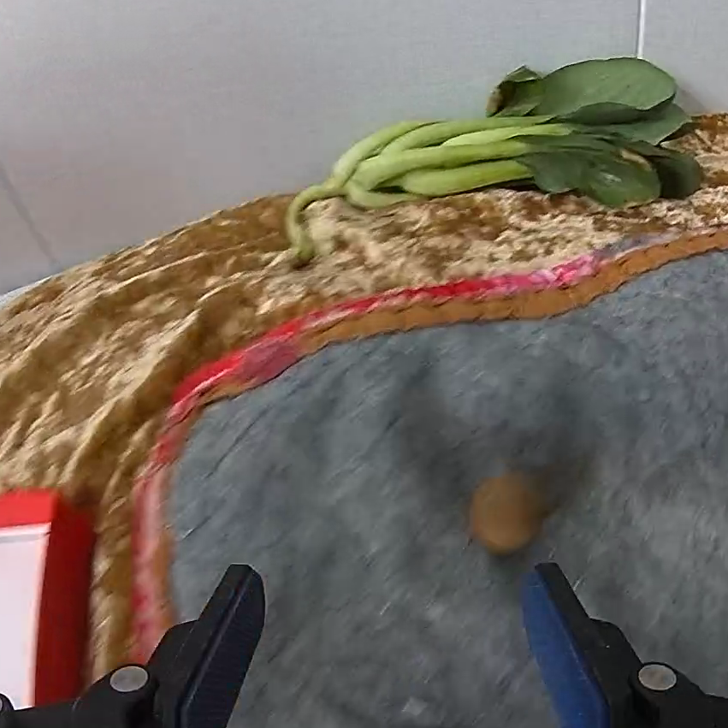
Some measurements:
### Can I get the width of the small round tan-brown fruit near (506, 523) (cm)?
2.5 centimetres wide.

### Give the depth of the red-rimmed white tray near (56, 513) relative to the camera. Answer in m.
That's 0.157 metres.

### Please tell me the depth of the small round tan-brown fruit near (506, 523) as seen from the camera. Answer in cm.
The small round tan-brown fruit near (506, 523) sits about 14.8 centimetres away.

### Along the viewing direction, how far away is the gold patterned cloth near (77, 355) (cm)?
It's roughly 22.5 centimetres from the lens.

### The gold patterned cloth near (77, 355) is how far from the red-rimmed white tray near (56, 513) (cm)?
10.2 centimetres

